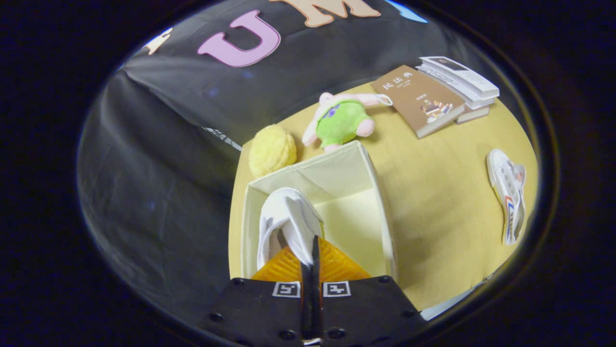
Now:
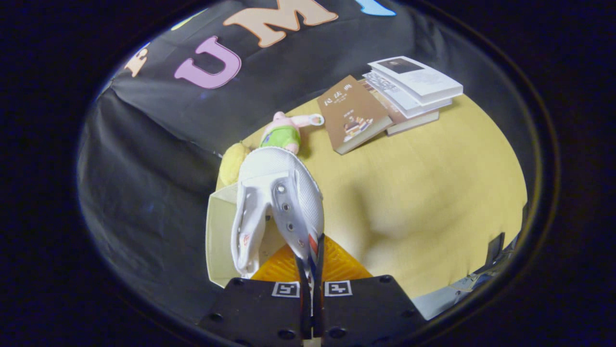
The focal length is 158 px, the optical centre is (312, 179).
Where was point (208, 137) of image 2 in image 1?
[227, 123]
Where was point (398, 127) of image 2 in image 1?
[465, 117]
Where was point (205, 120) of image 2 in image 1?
[226, 102]
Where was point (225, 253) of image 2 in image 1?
hidden
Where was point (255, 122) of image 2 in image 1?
[286, 109]
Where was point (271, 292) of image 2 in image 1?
on the gripper
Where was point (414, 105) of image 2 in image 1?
[476, 98]
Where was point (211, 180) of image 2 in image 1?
[225, 174]
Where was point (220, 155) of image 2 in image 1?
[238, 145]
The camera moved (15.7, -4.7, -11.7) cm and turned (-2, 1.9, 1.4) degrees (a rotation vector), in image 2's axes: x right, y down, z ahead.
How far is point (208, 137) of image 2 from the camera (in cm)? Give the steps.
Same point in image 1: (227, 123)
Lens distortion: too large to triangulate
Depth by eye ~ 78.4 cm
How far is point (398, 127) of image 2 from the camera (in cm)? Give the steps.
Same point in image 1: (465, 117)
Lens distortion: too large to triangulate
Depth by eye ~ 33.3 cm
